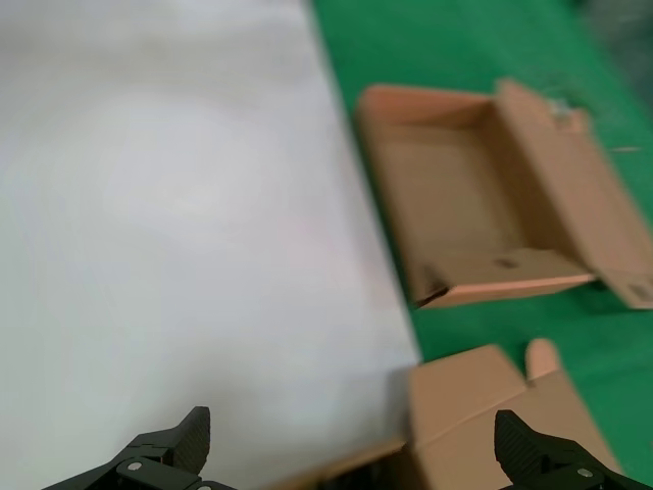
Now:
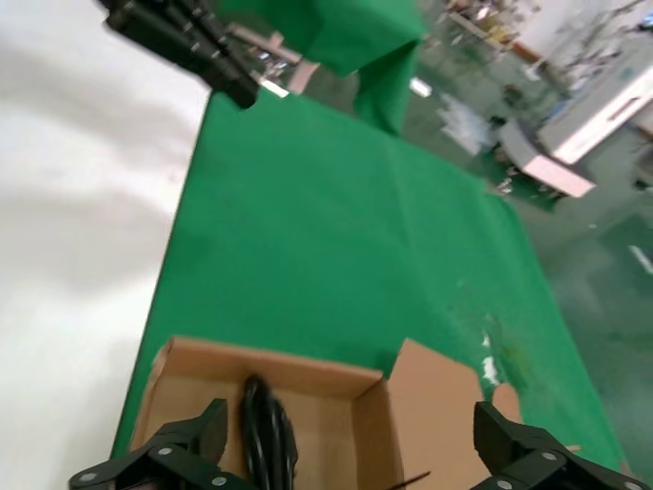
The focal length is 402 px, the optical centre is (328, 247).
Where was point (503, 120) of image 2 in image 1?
out of view
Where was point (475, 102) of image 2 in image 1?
out of view
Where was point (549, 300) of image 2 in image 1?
[597, 55]
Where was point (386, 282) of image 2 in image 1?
[467, 58]
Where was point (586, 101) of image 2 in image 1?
out of view
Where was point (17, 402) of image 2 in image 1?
[296, 139]
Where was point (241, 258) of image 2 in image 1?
[367, 55]
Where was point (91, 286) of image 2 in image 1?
[293, 81]
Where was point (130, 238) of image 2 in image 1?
[296, 51]
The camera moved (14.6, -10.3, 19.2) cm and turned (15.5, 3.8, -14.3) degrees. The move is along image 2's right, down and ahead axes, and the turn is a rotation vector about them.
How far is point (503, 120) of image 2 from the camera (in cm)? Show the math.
In image 1: out of view, so can't triangulate
Depth by eye: about 353.0 cm
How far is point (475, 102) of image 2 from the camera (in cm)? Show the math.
In image 1: out of view, so can't triangulate
Depth by eye: about 351.0 cm
